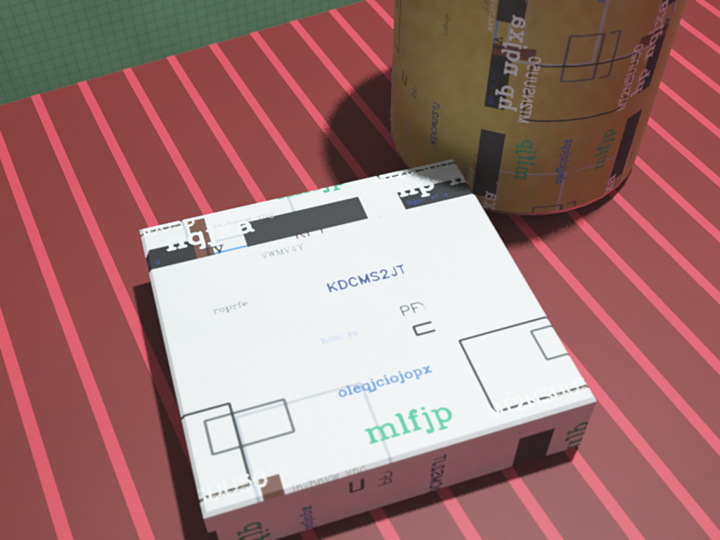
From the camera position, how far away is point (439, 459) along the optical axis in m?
0.177

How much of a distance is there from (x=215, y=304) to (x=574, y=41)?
101 mm

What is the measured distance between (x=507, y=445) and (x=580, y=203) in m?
0.084

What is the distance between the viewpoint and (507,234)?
238mm

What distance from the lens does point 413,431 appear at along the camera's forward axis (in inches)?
6.89

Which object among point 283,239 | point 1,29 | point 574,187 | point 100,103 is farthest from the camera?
point 1,29

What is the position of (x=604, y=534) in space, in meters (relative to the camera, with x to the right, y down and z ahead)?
(0.051, 0.056, 0.182)

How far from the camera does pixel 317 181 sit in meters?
0.252

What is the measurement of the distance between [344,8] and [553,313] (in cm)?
14.9

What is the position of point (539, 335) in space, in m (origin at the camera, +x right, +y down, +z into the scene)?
(0.040, 0.014, 0.191)

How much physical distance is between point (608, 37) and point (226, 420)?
12.0 cm

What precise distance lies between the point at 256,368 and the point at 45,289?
0.074 m

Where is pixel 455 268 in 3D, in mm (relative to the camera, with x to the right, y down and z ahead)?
(23, 0, 203)

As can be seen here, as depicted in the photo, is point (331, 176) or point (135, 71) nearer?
point (331, 176)

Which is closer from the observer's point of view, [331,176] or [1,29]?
[331,176]

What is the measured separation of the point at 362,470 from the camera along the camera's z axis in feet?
0.558

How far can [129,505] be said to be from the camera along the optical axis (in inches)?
7.32

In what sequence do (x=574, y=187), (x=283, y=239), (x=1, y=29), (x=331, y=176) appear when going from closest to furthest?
1. (x=283, y=239)
2. (x=574, y=187)
3. (x=331, y=176)
4. (x=1, y=29)

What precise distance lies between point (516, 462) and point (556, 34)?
9.6cm

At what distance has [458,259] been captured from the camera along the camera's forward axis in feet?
0.673

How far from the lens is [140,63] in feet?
2.301

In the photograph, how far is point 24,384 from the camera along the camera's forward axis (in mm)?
206
